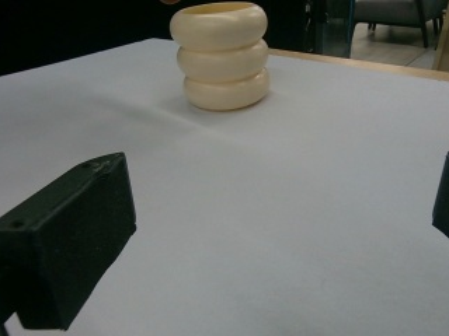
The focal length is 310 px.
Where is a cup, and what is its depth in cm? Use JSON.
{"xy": [220, 58], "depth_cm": 30.5}
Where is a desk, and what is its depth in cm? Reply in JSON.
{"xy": [330, 196], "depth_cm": 21.2}
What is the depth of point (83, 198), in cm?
6.8
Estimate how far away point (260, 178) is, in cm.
23.5
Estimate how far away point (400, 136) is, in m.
0.27
